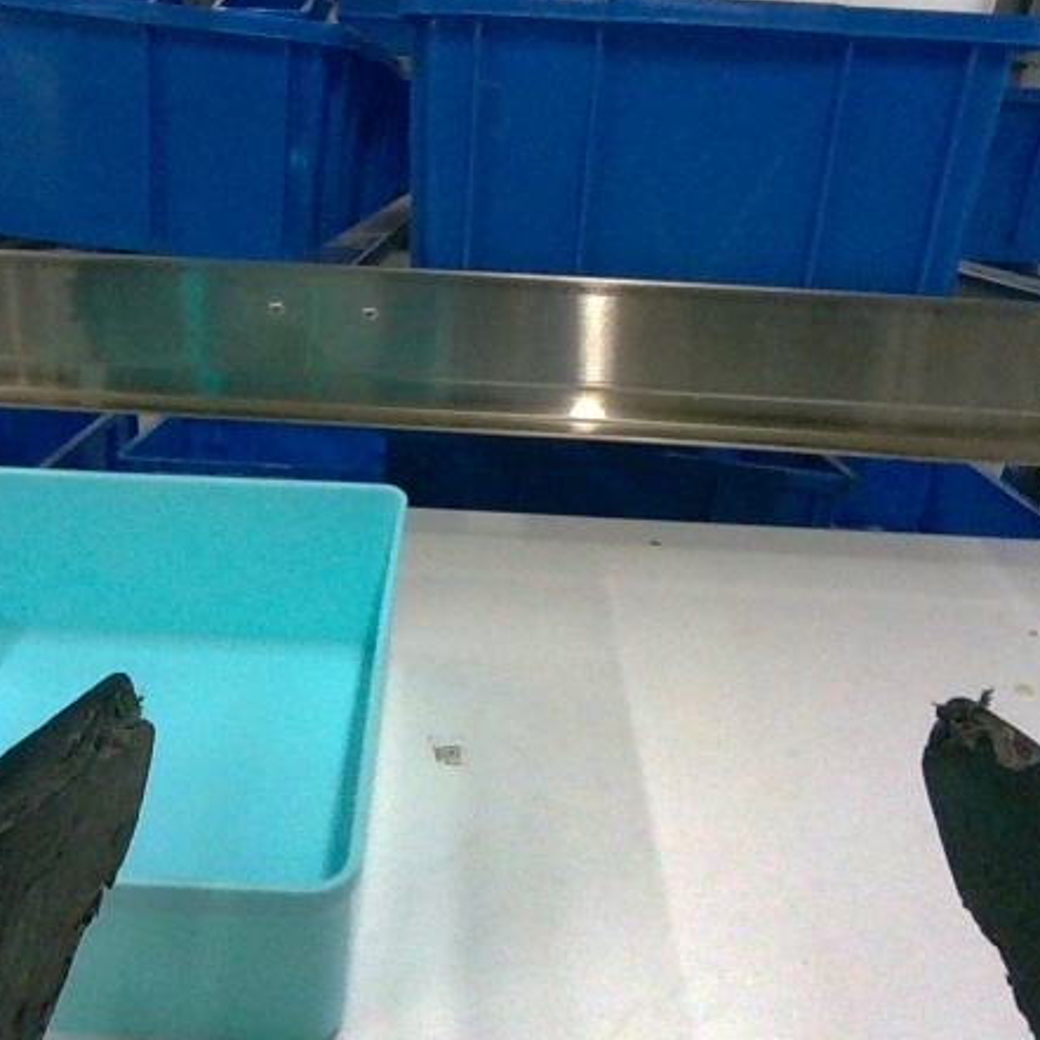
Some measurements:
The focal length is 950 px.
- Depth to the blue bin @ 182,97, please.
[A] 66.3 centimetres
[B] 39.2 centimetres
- [A] 66.3 centimetres
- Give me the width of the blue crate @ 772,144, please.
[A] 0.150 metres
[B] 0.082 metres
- [A] 0.150 metres
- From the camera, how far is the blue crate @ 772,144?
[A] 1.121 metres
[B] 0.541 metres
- [B] 0.541 metres
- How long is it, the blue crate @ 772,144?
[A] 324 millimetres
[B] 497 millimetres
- [A] 324 millimetres
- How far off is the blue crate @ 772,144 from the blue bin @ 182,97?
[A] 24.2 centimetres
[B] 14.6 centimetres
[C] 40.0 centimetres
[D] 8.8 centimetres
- [C] 40.0 centimetres
